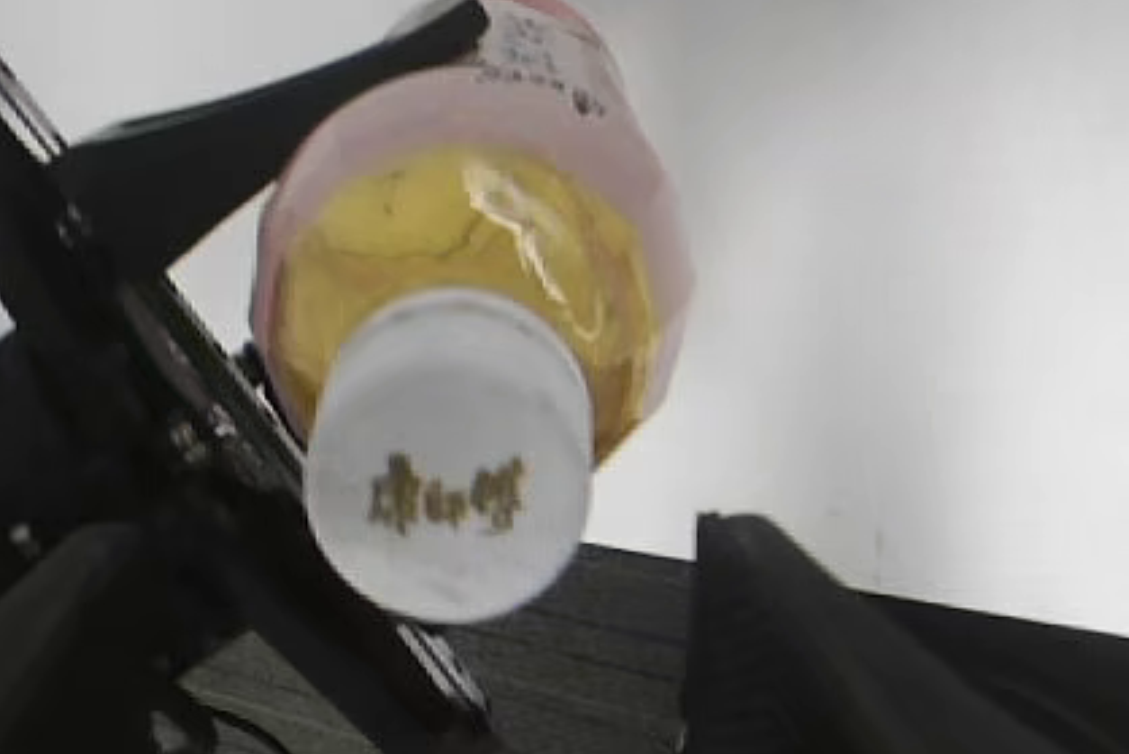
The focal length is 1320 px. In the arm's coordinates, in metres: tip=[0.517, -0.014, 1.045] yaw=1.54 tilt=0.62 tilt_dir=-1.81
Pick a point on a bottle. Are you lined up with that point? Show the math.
Bottle: at (484, 266)
Going straight down, the gripper lands at: (479, 571)
Error right in the picture ~ -0.015 m
Error up in the picture ~ 0.023 m
Picture right, in the arm's axes = (cos(yaw), sin(yaw)) = (cos(1.54), sin(1.54)) = (0.031, 1.000)
Picture up, in the arm's axes = (-sin(yaw), cos(yaw)) = (-1.000, 0.031)
Move = error right * picture right + error up * picture up = -0.015 * (0.031, 1.000) + 0.023 * (-1.000, 0.031) = (-0.023, -0.014) m
New position = tip + move = (0.517, -0.014) + (-0.023, -0.014) = (0.494, -0.028) m
Distance to move = sqrt((-0.023)**2 + (-0.014)**2) = 0.027 m
Lined up (within 0.02 m)? 0.027 >= 0.02, so no
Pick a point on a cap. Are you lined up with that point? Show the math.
Cap: at (452, 458)
Going straight down, the gripper lands at: (479, 571)
Error right in the picture ~ -0.003 m
Error up in the picture ~ 0.011 m
Picture right, in the arm's axes = (cos(yaw), sin(yaw)) = (cos(1.54), sin(1.54)) = (0.031, 1.000)
Picture up, in the arm's axes = (-sin(yaw), cos(yaw)) = (-1.000, 0.031)
Move = error right * picture right + error up * picture up = -0.003 * (0.031, 1.000) + 0.011 * (-1.000, 0.031) = (-0.011, -0.003) m
New position = tip + move = (0.517, -0.014) + (-0.011, -0.003) = (0.506, -0.017) m
Distance to move = sqrt((-0.011)**2 + (-0.003)**2) = 0.011 m
Lined up (within 0.02 m)? 0.011 < 0.02, so yes
